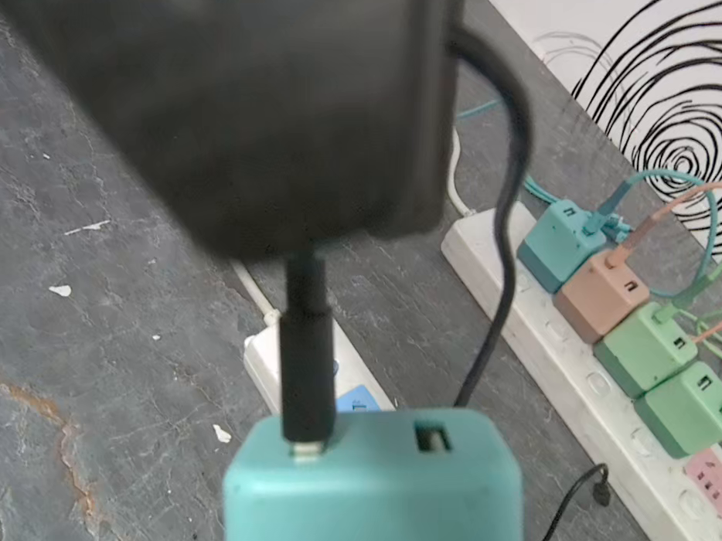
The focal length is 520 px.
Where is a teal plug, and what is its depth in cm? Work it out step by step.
Position in the image: (561, 243)
Edges: (538, 219), (581, 265)
Span in pixels = √((581 - 538)² + (265 - 219)²) = 63 px
Real span ≈ 4.1 cm
Depth = focal length × real span / span in pixels = 520 × 4.1 / 63 = 33.8 cm
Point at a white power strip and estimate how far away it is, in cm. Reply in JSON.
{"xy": [695, 503], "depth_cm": 31.4}
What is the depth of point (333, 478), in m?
0.068
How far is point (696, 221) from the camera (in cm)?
58.1
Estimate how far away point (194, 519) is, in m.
0.249
